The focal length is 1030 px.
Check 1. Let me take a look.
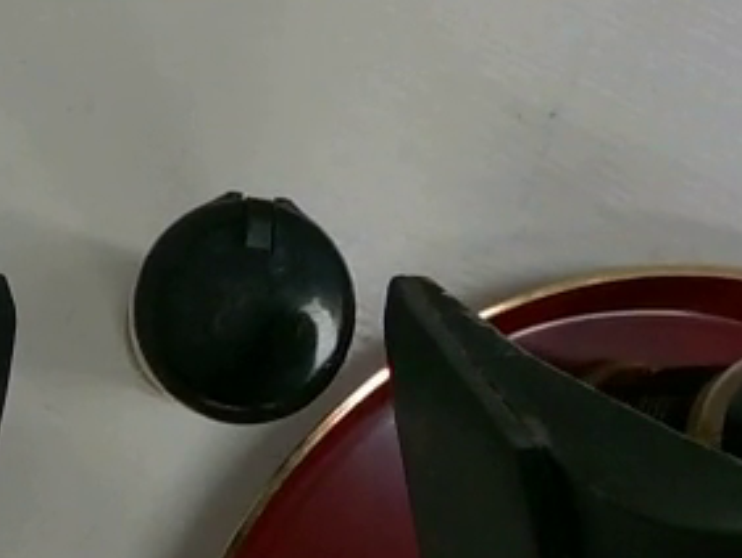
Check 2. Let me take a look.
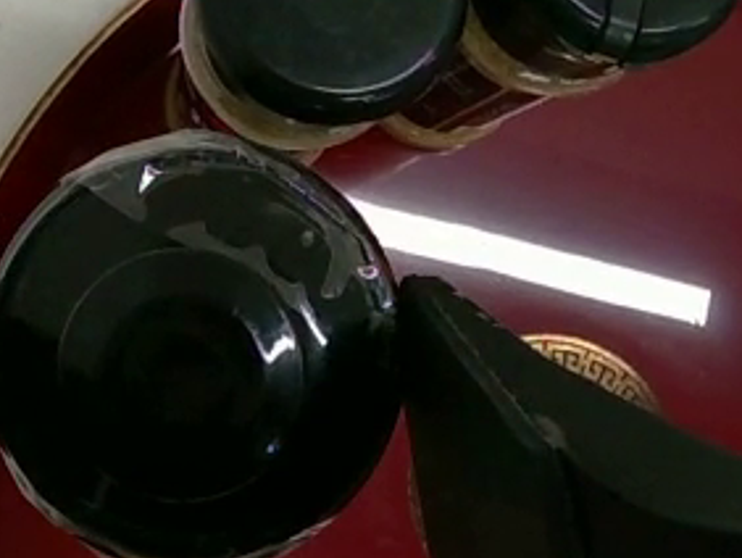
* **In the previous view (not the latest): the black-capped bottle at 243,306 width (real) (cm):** 4.1
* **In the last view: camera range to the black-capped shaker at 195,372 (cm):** 12.5
